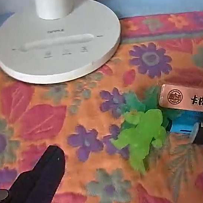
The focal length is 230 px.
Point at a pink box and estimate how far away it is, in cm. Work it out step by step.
Pixel: (192, 99)
Edge pixels: (191, 110), (194, 87)
Size in the image = √((194 − 191)² + (110 − 87)²) = 23 px
True size ≈ 1.9 cm
Distance = focal length × true size ÷ size in the image = 230 × 1.9 ÷ 23 = 19.0 cm
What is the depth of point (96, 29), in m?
0.261
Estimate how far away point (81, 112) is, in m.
0.202
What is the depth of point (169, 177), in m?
0.169
